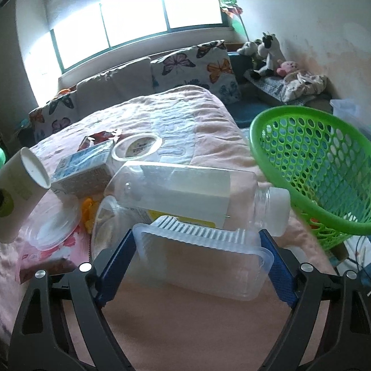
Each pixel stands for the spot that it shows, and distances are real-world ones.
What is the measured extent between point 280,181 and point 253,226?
73mm

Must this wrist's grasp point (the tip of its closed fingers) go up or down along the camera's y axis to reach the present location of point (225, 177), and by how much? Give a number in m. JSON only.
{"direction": "up", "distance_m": 0.042}

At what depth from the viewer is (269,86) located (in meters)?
0.914

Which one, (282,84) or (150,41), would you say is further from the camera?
(150,41)

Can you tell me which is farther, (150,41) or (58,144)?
(150,41)

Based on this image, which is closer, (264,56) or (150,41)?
(264,56)

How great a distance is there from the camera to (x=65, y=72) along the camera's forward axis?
56.27 inches

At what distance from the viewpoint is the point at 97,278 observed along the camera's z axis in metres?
0.066

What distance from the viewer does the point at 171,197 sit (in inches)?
5.47

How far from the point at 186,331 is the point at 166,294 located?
3.5 centimetres

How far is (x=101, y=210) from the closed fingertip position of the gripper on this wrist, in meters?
0.085

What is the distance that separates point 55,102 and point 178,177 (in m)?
1.378

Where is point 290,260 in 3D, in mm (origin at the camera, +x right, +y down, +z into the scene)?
(52, 39, 71)

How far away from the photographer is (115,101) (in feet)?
3.300

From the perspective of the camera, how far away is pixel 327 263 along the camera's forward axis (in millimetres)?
102

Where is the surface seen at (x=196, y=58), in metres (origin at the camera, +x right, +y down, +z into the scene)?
(0.061, -0.835, 0.935)

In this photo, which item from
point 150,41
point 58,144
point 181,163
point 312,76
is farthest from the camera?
point 150,41

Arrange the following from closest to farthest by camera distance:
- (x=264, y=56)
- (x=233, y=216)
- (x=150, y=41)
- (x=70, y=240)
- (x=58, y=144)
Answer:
1. (x=233, y=216)
2. (x=70, y=240)
3. (x=58, y=144)
4. (x=264, y=56)
5. (x=150, y=41)

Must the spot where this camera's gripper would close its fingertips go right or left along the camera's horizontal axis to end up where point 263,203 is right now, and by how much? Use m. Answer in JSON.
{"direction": "right", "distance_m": 0.049}

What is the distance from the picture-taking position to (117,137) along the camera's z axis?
1.018 feet

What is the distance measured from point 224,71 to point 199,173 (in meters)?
1.173

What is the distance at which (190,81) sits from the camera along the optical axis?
3.264 feet

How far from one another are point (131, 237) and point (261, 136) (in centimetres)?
22.6

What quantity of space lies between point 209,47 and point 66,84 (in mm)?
1669

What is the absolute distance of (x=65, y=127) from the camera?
1.025 metres

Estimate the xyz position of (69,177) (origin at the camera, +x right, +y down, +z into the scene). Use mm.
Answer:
(-155, -10, 197)

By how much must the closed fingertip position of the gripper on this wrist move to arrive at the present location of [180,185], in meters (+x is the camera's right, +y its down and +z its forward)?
(-0.013, -0.036, 0.013)
